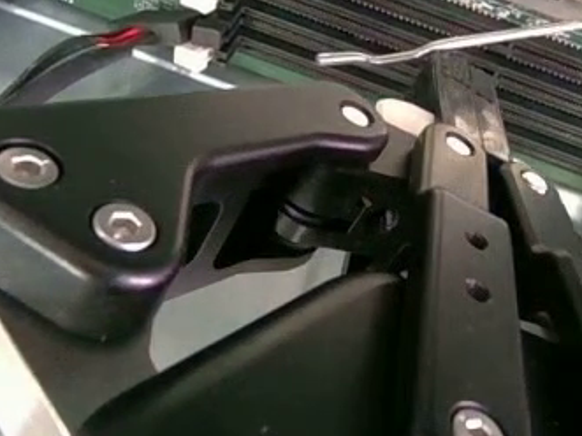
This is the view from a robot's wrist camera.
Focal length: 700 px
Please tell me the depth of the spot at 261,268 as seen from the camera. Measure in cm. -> It's about 11.5 centimeters away.
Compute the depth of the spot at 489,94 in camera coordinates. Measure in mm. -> 148 millimeters or so.
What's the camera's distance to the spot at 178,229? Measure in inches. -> 3.1 inches.
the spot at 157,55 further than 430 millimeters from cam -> No.
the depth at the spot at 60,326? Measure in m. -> 0.075 meters or so.
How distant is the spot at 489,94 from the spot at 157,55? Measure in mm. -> About 105 millimeters.
